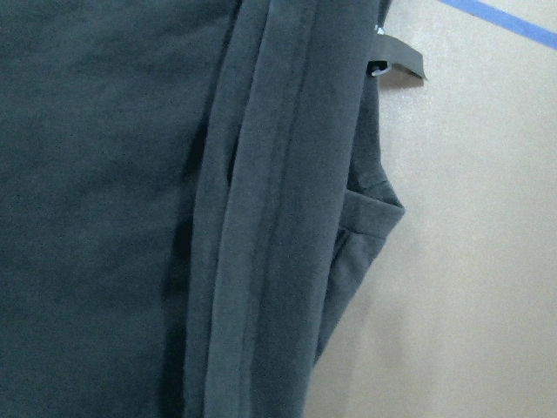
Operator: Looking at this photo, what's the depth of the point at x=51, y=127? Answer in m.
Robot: The camera is 0.163 m from the point at x=51, y=127.
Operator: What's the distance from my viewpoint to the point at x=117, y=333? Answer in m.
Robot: It's 0.153 m away.
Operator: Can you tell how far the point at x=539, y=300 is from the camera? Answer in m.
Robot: Its depth is about 0.192 m.
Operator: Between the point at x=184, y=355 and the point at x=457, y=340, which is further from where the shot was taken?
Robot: The farther one is the point at x=457, y=340.
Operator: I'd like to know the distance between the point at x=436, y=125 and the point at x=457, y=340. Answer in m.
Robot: My estimate is 0.103 m.
